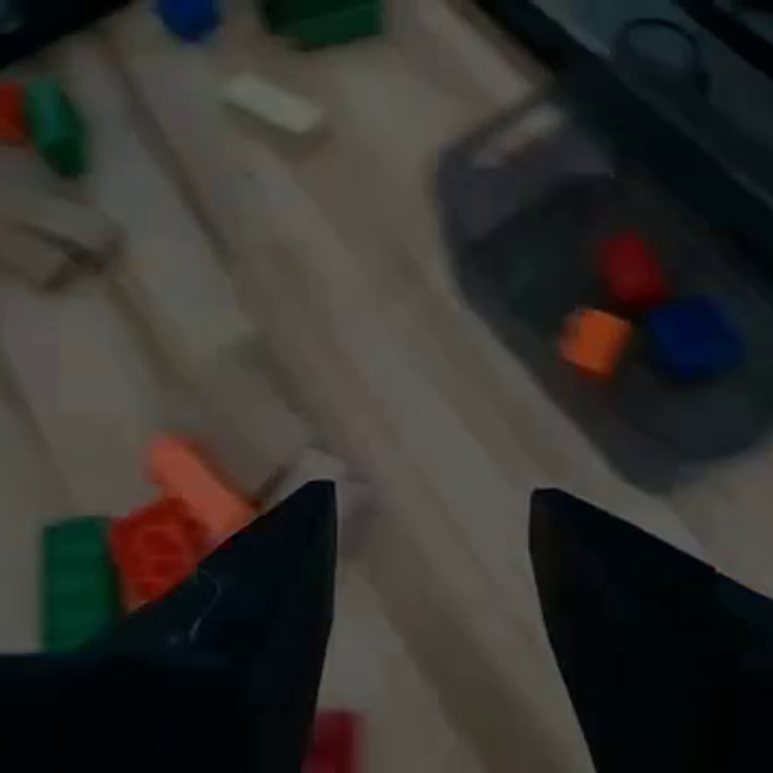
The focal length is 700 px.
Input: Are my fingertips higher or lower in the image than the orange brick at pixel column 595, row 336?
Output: lower
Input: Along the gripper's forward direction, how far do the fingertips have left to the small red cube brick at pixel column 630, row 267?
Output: 26.1 centimetres
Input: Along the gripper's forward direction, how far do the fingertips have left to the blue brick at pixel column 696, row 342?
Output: 23.6 centimetres
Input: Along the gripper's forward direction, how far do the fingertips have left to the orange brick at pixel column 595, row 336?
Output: 23.3 centimetres
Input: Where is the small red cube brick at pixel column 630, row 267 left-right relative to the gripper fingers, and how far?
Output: right by 11.9 centimetres
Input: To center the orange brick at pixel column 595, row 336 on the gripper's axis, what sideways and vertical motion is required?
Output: right by 9.6 centimetres and down by 3.9 centimetres
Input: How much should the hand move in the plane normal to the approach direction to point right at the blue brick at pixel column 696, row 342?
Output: right by 14.8 centimetres and down by 4.3 centimetres
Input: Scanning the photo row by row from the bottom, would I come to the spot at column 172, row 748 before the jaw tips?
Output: yes
